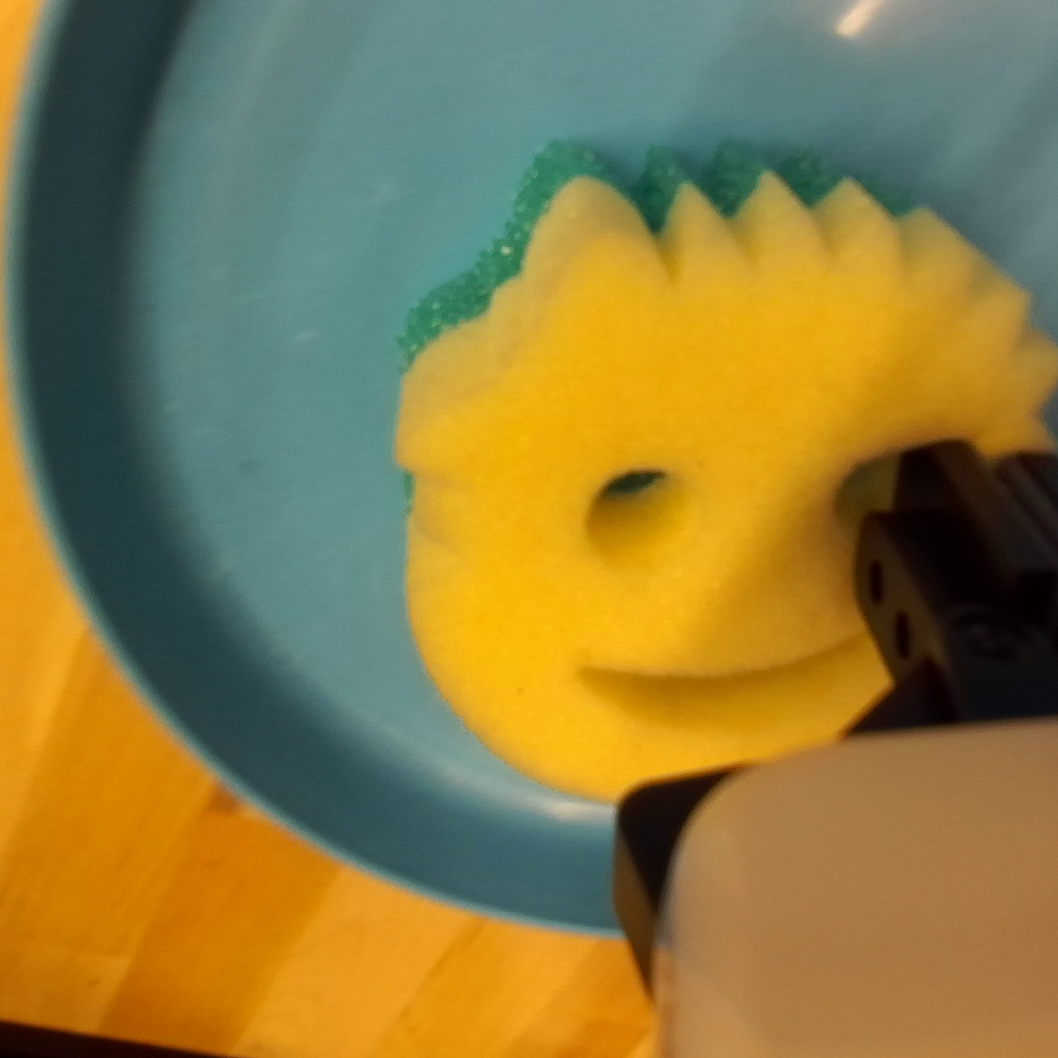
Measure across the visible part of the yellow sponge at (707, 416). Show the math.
True size ≈ 9.6 cm
Opposite edges: (487, 745), (861, 188)
Size in pixels = √((861 - 487)² + (745 - 188)²) = 671 px
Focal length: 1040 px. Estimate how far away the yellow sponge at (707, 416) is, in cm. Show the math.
Depth = focal length × true size / size in pixels = 1040 × 9.6 / 671 = 14.9 cm
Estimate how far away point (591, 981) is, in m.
0.278
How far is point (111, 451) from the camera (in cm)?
16.1
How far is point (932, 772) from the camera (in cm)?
7.6
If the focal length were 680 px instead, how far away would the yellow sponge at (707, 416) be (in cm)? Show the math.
Depth = focal length × true size / size in pixels = 680 × 9.6 / 671 = 9.7 cm
